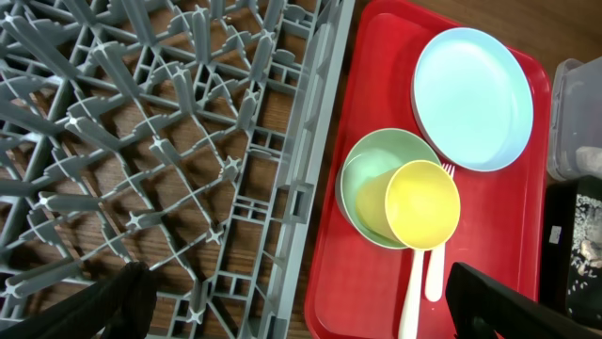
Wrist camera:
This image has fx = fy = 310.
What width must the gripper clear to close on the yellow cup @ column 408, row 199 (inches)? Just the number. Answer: 3.3
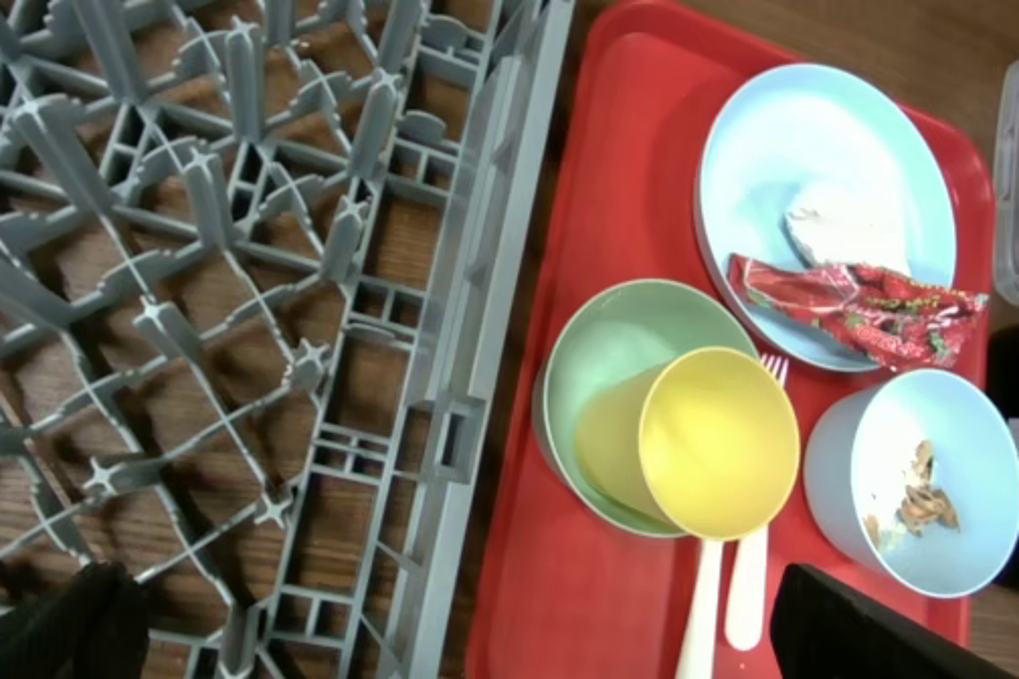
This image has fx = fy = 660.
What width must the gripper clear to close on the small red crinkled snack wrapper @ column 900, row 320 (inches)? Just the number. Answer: 1.7
